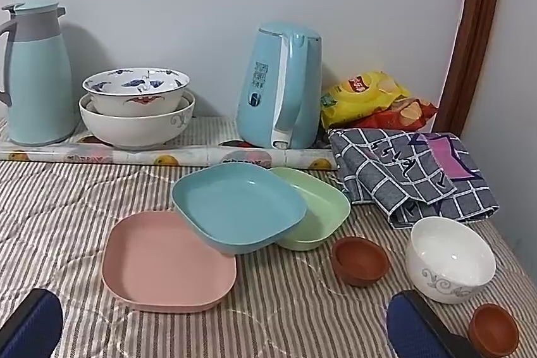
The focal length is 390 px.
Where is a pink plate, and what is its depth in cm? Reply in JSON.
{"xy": [156, 265], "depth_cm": 42.9}
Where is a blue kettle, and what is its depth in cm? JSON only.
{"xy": [279, 103], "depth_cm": 59.6}
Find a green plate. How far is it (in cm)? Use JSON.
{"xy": [328, 205], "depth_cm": 53.7}
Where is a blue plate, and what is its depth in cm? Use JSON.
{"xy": [237, 205], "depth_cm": 47.7}
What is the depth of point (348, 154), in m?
0.57
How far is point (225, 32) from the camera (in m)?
0.69
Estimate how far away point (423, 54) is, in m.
0.74
